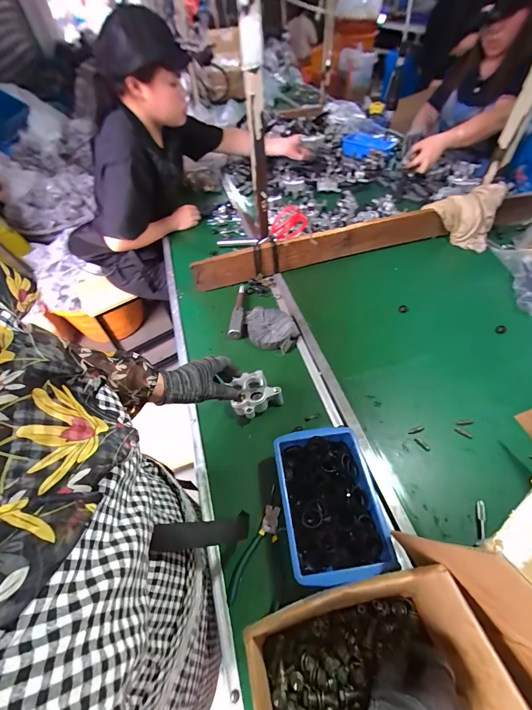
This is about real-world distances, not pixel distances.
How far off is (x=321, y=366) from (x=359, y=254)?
427 millimetres

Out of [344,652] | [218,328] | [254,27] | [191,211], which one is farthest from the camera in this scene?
[191,211]

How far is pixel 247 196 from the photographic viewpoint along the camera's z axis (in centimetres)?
124.1

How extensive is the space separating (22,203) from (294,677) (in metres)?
2.75

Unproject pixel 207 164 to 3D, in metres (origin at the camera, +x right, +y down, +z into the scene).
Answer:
(-0.251, -0.822, 1.348)

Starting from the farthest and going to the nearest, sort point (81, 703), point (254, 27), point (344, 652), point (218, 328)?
1. point (218, 328)
2. point (254, 27)
3. point (344, 652)
4. point (81, 703)

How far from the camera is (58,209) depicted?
2.09 metres

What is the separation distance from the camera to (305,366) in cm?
67.7

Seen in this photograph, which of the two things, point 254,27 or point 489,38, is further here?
point 489,38

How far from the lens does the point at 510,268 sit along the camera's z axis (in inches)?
30.47

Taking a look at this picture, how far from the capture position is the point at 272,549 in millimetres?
480

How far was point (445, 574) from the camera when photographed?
31.8 centimetres

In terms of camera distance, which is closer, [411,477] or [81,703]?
[81,703]

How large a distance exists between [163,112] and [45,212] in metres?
1.70

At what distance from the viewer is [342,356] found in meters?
0.74

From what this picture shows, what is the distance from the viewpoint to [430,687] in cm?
27.5

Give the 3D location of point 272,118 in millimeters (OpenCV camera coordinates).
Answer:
(35, -1198, 1585)

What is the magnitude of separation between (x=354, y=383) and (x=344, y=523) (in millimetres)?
297

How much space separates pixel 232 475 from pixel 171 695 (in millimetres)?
278

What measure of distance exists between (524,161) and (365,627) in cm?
207.7

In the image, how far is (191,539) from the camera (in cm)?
31.1

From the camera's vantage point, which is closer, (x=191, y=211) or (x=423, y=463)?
(x=423, y=463)

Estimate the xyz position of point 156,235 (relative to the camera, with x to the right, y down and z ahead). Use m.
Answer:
(-0.361, -0.394, 1.027)
